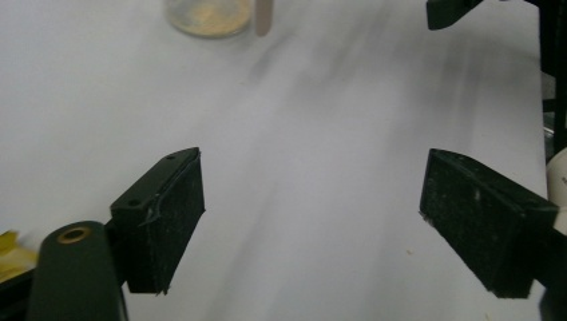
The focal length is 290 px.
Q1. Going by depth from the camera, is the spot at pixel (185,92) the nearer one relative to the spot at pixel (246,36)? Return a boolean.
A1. True

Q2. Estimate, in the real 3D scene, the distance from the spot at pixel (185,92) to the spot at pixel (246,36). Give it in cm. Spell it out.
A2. Eight centimetres.

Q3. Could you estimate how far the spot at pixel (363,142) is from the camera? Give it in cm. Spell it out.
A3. Twenty-two centimetres.

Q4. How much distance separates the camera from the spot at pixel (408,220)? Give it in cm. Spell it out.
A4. Twenty centimetres.

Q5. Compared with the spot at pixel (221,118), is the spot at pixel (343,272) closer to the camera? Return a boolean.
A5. True

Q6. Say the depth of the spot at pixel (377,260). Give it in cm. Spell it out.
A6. Eighteen centimetres.

